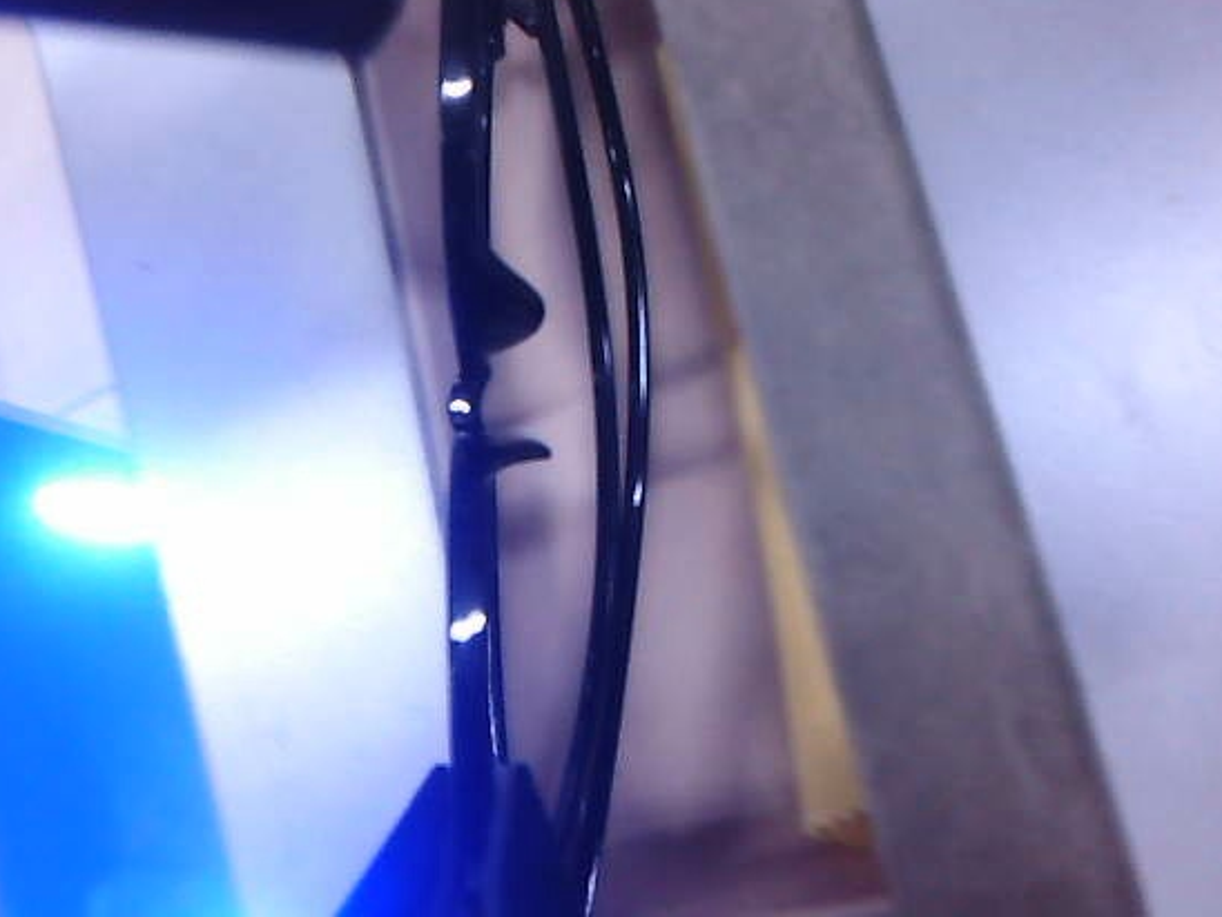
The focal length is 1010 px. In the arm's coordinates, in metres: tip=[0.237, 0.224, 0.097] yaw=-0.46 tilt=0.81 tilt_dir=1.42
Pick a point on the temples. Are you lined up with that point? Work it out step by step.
Temples: pixel (603, 407)
Spot straight below the gripper: (657, 702)
Error right in the picture ≈ -0.007 m
Error up in the picture ≈ 0.047 m
Picture right, in the arm's axes = (cos(yaw), sin(yaw)) = (cos(-0.46), sin(-0.46)) = (0.896, -0.444)
Picture up, in the arm's axes = (-sin(yaw), cos(yaw)) = (0.444, 0.896)
Move = error right · picture right + error up · picture up = -0.007 · (0.896, -0.444) + 0.047 · (0.444, 0.896) = (0.015, 0.045) m
New position = tip + move = (0.237, 0.224) + (0.015, 0.045) = (0.252, 0.269) m
Length of the move = √(0.015² + 0.045²) = 0.047 m
Lined up (within 0.02 m)? 0.047 ≥ 0.02, so no
